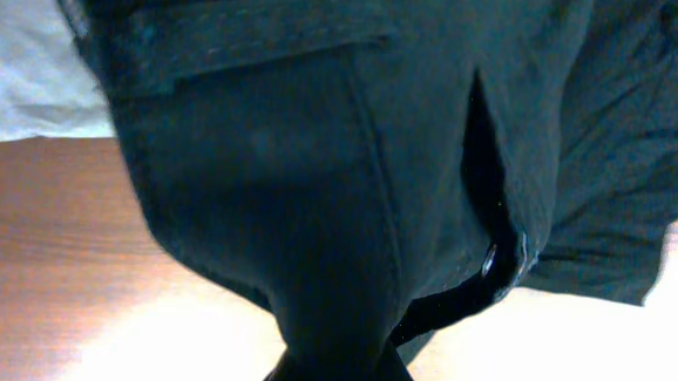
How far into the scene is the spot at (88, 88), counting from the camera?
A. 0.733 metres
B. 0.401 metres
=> B
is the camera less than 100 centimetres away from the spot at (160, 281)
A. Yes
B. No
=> A
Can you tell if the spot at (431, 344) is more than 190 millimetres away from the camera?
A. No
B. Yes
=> B
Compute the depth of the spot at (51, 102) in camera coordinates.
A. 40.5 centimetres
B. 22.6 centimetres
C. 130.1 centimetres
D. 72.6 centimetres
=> A
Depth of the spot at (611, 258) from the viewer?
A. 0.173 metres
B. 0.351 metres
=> B
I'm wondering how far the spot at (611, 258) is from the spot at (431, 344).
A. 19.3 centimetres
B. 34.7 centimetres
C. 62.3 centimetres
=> A
